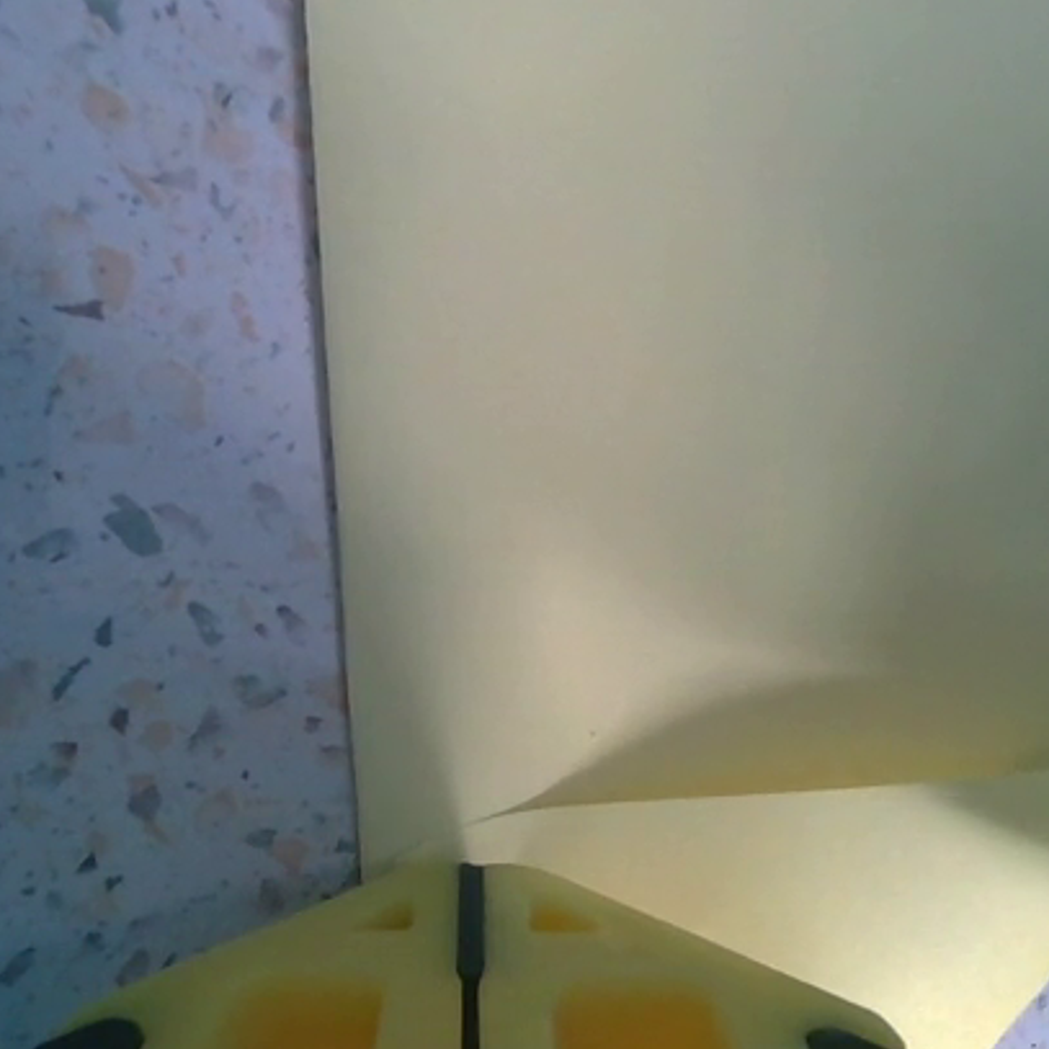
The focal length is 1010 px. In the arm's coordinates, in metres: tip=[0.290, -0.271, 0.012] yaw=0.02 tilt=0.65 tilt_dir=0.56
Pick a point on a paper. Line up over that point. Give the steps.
Paper: pixel (795, 588)
Going straight down, the gripper lands at: (460, 906)
Error right in the picture ≈ 0.043 m
Error up in the picture ≈ 0.026 m
Picture right, in the arm's axes = (cos(yaw), sin(yaw)) = (cos(0.02), sin(0.02)) = (1.000, 0.020)
Picture up, in the arm's axes = (-sin(yaw), cos(yaw)) = (-0.020, 1.000)
Move = error right × picture right + error up × picture up = 0.043 × (1.000, 0.020) + 0.026 × (-0.020, 1.000) = (0.042, 0.027) m
Target = tip + move = (0.290, -0.271) + (0.042, 0.027) = (0.332, -0.244) m
Length of the move = √(0.042² + 0.027²) = 0.050 m
Lined up to begin with (within 0.02 m)? 0.050 ≥ 0.02, so no
